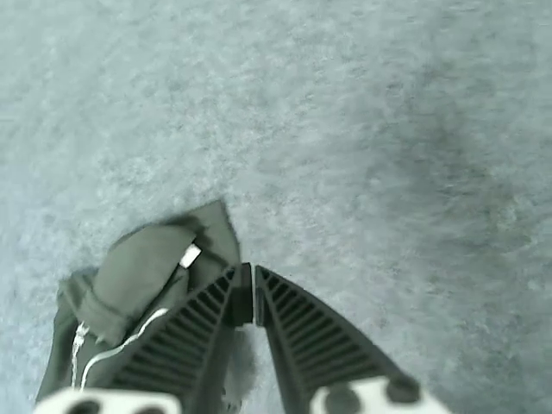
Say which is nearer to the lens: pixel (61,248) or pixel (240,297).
That would be pixel (240,297).
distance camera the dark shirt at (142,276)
About 27.6 cm from the camera.
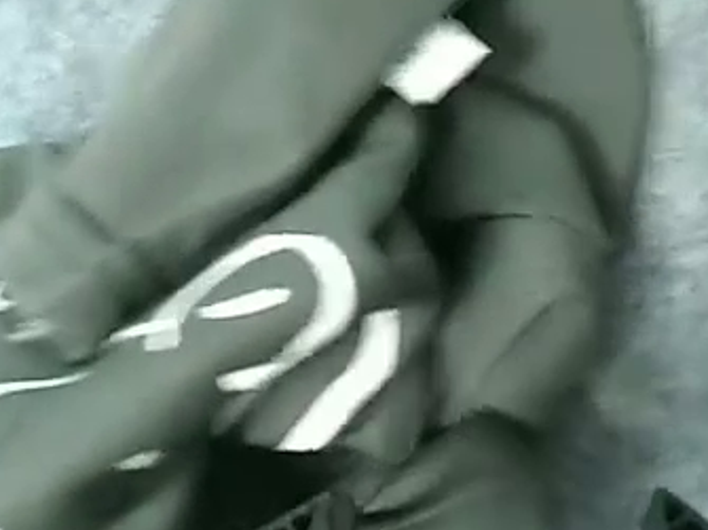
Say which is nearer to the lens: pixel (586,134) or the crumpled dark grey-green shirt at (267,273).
That would be the crumpled dark grey-green shirt at (267,273).
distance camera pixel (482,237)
About 16.1 cm from the camera.
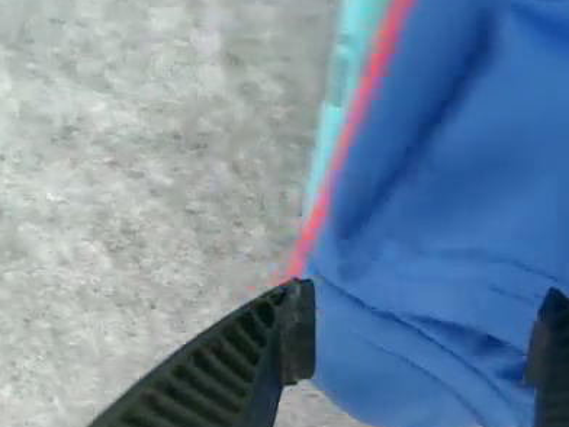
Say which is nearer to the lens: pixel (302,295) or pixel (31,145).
That would be pixel (302,295).
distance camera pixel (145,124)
About 18.4 cm from the camera.
